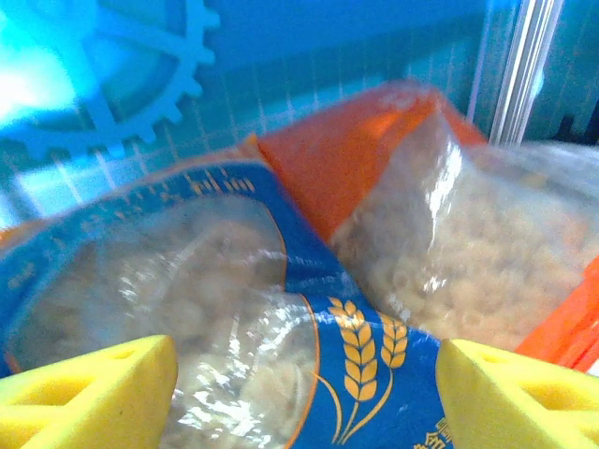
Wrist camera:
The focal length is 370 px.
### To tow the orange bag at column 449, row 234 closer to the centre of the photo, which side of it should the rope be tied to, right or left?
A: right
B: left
B

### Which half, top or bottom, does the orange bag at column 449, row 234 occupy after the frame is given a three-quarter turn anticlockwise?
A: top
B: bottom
B

